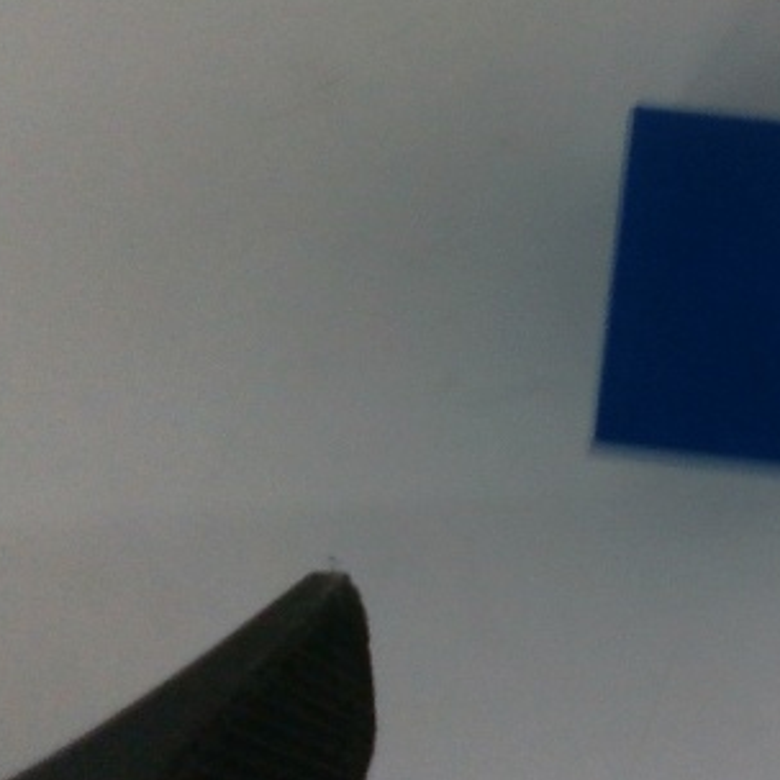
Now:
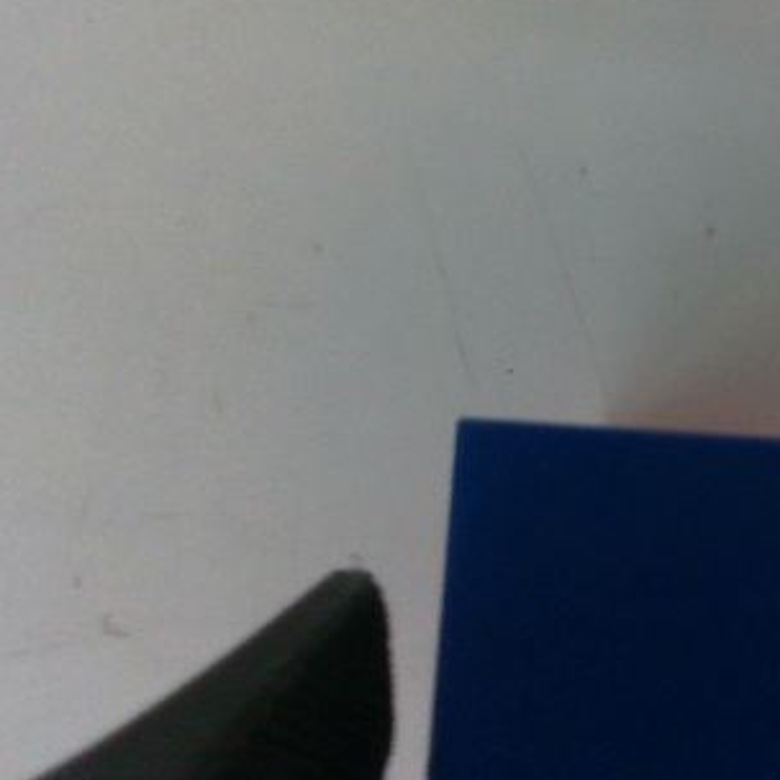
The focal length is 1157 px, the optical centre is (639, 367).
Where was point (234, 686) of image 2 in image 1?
on the gripper
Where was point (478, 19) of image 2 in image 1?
out of view
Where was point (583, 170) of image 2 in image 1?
out of view
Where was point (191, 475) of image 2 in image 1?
out of view
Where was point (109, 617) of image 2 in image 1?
out of view
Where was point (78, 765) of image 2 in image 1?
on the gripper
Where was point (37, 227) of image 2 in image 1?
out of view
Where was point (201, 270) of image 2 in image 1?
out of view
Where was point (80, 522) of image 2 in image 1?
out of view
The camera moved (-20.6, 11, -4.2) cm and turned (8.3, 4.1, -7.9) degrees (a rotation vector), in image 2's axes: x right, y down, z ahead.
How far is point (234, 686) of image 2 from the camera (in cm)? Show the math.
In image 1: it moves with the camera, so can't triangulate
Depth ≈ 9.3 cm
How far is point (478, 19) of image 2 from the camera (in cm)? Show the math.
In image 1: out of view, so can't triangulate
Depth ≈ 24.7 cm
